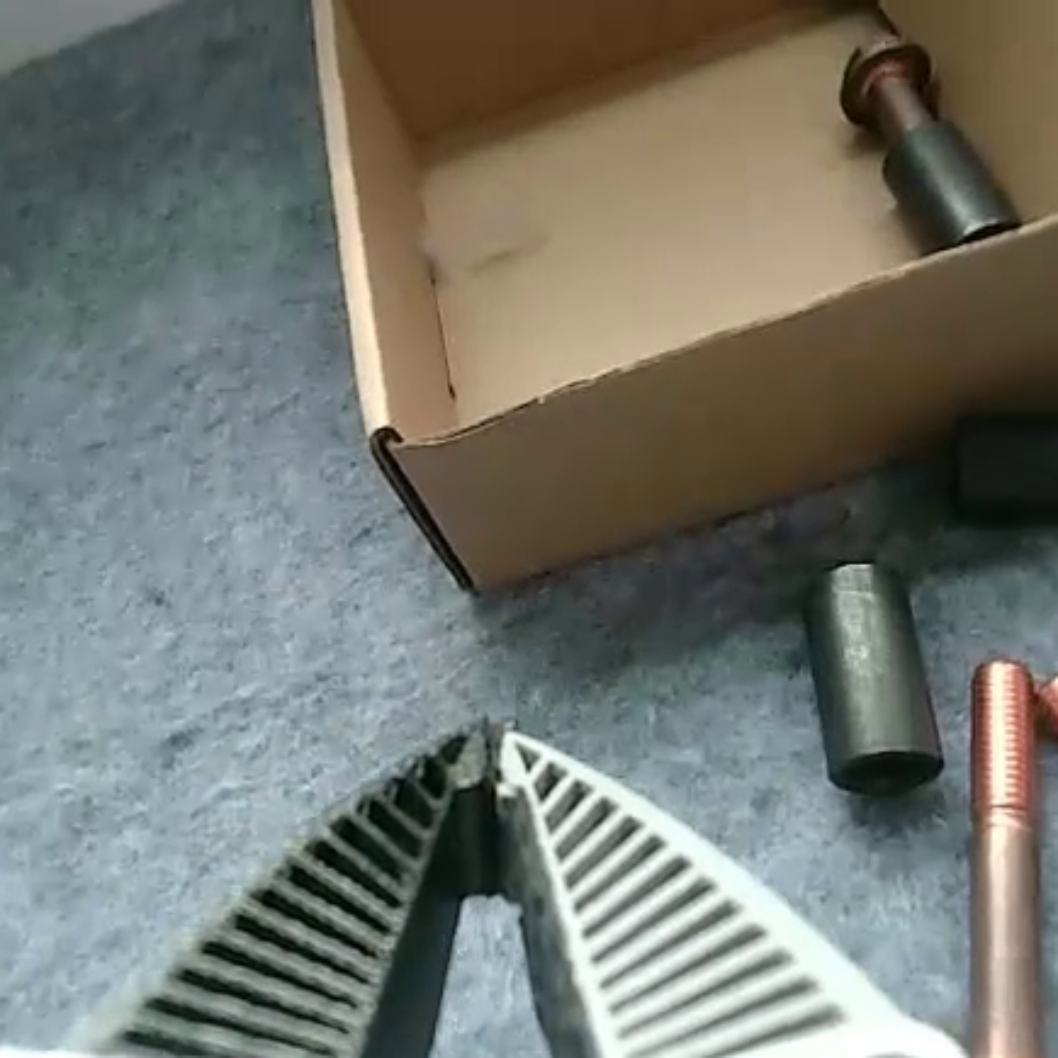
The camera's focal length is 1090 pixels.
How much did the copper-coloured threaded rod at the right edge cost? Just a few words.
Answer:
Can't tell from the photo.
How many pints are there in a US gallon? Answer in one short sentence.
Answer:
There are 8 pints in a US gallon.
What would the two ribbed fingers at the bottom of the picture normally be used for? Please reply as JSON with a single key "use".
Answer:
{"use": "gripping and picking up objects"}
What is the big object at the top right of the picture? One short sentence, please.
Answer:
It is an open cardboard box.
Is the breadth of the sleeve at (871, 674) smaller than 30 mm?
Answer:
yes
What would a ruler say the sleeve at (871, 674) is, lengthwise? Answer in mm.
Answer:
37 mm
